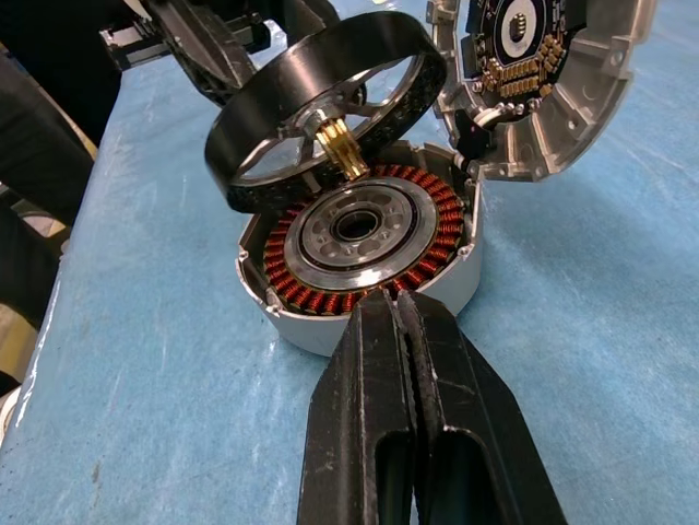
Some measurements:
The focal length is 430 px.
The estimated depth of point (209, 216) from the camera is 25 cm.
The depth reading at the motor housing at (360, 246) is 15 cm.
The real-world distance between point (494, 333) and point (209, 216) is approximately 17 cm.
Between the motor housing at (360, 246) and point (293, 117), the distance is 5 cm.
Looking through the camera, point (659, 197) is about 16 cm away.
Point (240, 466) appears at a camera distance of 15 cm.
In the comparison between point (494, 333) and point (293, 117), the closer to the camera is point (293, 117).
